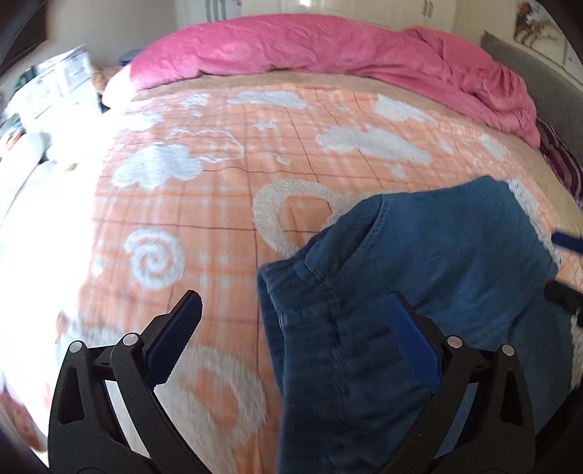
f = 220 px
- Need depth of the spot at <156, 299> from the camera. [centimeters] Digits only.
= 15.9
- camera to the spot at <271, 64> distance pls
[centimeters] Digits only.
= 50.0
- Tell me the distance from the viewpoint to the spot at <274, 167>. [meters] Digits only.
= 0.251
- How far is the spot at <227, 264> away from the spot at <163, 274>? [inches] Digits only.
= 2.4
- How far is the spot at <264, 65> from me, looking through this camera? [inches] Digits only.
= 19.6
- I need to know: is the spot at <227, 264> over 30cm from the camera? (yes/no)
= no
